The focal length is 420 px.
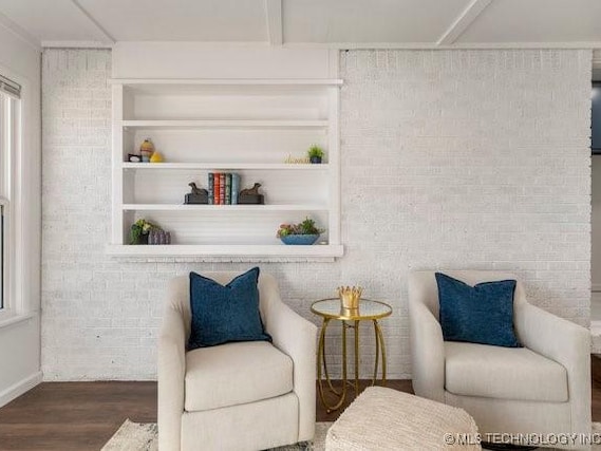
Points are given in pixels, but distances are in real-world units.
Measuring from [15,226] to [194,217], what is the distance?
3.88ft

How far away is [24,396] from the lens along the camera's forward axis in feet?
9.07

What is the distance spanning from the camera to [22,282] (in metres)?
2.84

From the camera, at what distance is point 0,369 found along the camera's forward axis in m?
2.63

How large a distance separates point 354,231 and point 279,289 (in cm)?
69

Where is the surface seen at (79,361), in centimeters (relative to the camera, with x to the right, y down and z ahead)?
(-161, 99, 303)

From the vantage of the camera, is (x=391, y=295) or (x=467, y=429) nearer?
(x=467, y=429)

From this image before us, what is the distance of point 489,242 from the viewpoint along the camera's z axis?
307cm

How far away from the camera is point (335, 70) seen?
3.04 m

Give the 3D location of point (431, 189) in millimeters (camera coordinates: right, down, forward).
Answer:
(961, -264, 3067)

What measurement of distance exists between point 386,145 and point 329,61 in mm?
736

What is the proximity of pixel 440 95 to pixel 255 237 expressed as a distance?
68.3 inches

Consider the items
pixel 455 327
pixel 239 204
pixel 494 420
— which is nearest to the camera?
pixel 494 420

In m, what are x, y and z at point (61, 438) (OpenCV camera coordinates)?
(-1.28, 1.15, 2.23)

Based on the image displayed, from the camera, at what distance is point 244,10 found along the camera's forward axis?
99.7 inches

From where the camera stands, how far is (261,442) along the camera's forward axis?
2011mm

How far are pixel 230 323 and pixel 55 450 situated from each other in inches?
42.0

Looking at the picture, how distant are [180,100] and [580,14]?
2761 millimetres

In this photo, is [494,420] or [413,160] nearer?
[494,420]

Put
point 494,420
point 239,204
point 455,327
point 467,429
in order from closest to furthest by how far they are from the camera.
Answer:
point 467,429, point 494,420, point 455,327, point 239,204

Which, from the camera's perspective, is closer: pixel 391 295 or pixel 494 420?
pixel 494 420

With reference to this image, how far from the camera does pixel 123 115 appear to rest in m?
3.01

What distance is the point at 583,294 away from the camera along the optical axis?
3087 millimetres
